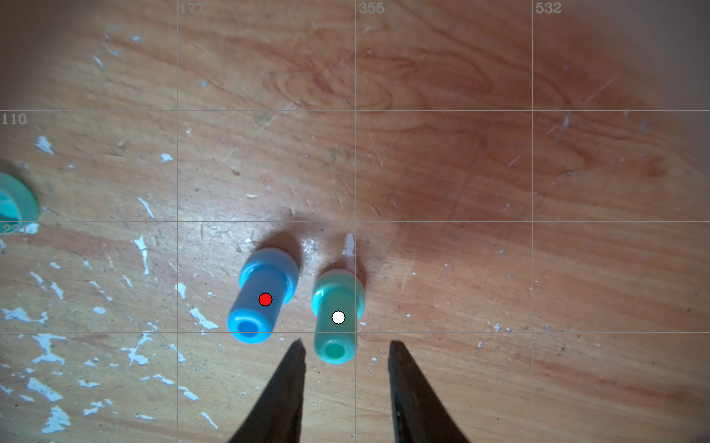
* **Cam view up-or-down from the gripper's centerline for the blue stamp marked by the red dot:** up
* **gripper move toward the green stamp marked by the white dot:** left 0 cm / up 1 cm / forward 1 cm
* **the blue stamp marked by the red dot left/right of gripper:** left
